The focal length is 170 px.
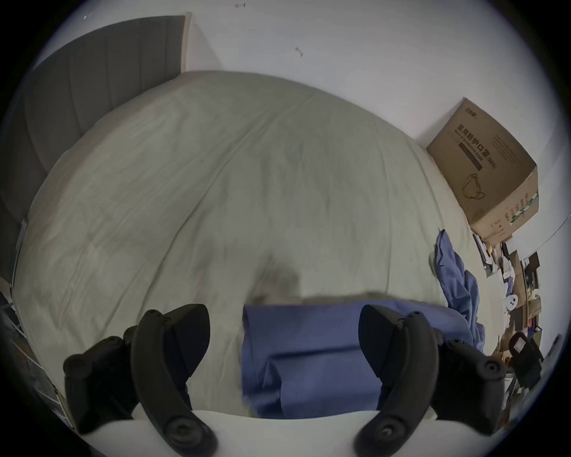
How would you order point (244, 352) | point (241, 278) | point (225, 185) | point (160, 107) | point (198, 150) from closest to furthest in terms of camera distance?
point (244, 352)
point (241, 278)
point (225, 185)
point (198, 150)
point (160, 107)

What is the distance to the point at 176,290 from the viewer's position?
5.04 inches

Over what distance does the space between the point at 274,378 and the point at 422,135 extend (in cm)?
125.6

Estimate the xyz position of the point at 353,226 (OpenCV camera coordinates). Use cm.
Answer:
(9.3, -0.4, 22.0)

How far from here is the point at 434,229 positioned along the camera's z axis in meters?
0.294

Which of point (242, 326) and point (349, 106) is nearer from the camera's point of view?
point (242, 326)

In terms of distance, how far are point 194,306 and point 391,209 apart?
31.7 centimetres

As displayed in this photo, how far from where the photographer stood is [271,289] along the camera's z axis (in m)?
0.154

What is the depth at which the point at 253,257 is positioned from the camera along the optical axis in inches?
6.49

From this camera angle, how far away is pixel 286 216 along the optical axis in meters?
0.199

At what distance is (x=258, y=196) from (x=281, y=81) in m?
0.690

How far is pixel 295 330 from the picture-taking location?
5.36 inches

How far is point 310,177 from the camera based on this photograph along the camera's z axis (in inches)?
9.68

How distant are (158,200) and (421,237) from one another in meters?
0.432

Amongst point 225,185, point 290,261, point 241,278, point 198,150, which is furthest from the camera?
point 198,150

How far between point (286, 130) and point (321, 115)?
193 millimetres

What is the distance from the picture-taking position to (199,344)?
7.4 cm

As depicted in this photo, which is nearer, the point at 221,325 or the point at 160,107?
the point at 221,325

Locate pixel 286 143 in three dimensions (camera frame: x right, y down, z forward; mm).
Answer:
(1, -153, 278)

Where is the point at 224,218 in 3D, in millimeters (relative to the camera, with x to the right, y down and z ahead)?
(-67, -12, 177)

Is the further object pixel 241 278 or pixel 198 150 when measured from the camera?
pixel 198 150

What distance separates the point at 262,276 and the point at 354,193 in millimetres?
196

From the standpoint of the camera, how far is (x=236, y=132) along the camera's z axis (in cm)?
26.4
